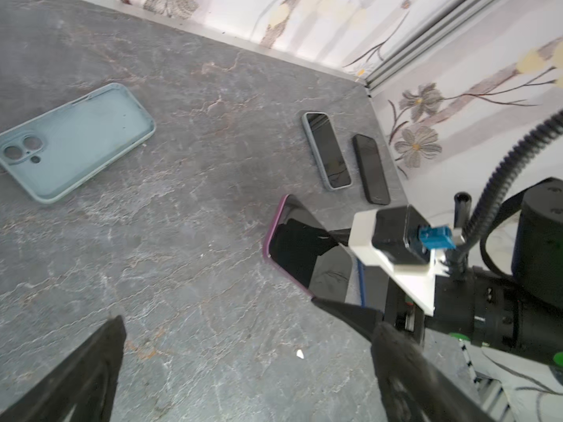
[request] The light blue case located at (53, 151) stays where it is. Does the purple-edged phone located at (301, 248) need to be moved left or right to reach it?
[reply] left
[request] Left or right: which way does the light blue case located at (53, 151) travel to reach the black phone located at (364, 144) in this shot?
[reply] right
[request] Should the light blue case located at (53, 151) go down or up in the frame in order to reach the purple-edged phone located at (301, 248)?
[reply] down
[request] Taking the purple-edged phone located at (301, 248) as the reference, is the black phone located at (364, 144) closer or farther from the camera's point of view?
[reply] farther
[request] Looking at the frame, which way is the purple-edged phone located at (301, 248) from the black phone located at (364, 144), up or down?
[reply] down
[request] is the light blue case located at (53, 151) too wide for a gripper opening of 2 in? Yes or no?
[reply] yes
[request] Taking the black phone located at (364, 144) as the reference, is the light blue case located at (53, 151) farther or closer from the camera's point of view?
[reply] closer
